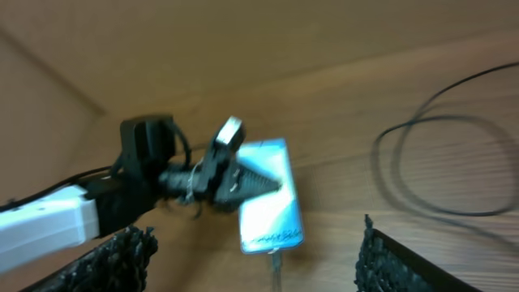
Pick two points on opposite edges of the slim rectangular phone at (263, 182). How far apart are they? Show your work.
Real size ≈ 15.7 cm
Edge pixels: (258, 142), (273, 251)
Apparent size = √((273 − 258)² + (251 − 142)²) = 110 px
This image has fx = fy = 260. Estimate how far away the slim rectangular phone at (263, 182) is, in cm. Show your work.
Depth = focal length × real size / apparent size = 260 × 15.7 / 110 = 37.1 cm
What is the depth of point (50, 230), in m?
0.272
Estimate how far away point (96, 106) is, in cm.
101.7
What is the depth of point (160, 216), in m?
0.625
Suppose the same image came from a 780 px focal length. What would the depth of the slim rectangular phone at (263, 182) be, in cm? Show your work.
Depth = focal length × real size / apparent size = 780 × 15.7 / 110 = 111.3 cm
